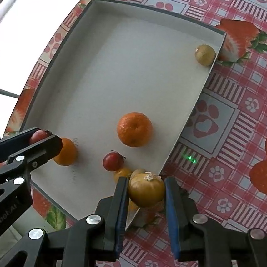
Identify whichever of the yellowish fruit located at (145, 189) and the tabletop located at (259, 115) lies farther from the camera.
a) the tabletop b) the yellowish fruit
a)
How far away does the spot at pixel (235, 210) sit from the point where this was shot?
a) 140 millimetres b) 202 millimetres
b)
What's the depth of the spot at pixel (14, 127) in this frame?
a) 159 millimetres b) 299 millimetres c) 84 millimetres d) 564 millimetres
b)
